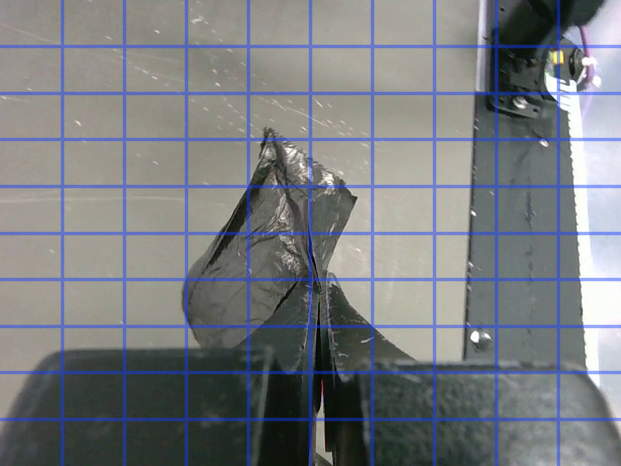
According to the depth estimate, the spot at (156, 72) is 15 in from the camera.
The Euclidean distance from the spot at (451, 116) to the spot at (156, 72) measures 12 in.
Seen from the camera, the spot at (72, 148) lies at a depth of 13 in.
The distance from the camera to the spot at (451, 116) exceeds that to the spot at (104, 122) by 3 in.
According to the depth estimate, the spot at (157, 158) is 14 in from the camera.
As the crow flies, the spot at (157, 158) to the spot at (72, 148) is 3 in.
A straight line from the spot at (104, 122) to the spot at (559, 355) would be 18 in long.
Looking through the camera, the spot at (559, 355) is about 14 in away.
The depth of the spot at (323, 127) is 15 in.
